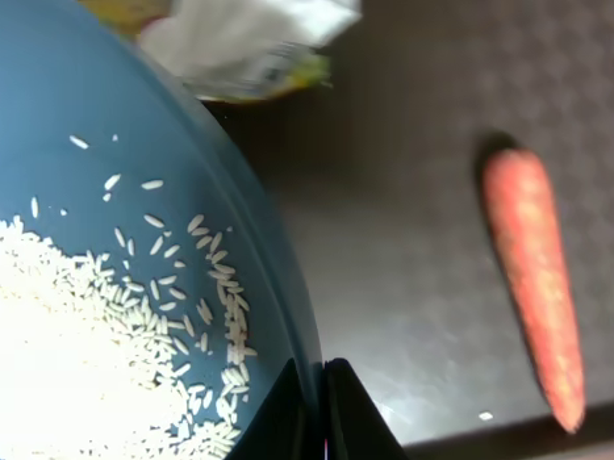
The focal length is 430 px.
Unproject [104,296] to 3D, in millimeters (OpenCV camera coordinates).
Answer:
(-70, 23, 147)

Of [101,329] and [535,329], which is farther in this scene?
[535,329]

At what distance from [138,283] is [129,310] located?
10 millimetres

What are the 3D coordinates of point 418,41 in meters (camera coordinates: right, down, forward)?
(0.057, -0.095, 0.214)

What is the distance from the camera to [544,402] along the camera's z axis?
0.21 metres

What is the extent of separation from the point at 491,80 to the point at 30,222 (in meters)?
0.21

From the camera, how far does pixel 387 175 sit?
0.21m

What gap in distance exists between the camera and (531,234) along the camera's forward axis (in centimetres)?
18.4

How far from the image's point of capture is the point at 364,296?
0.21 metres

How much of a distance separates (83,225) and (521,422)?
0.22m

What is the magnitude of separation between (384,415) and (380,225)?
0.10 metres

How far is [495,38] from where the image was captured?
211 millimetres

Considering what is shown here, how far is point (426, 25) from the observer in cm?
21.4

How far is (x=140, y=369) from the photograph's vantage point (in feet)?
0.47

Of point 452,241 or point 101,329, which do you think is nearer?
point 101,329

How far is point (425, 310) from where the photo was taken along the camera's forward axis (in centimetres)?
21.2

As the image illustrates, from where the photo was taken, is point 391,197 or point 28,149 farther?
point 391,197

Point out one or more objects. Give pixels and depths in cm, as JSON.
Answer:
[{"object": "rice", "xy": [33, 347], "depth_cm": 15.4}]
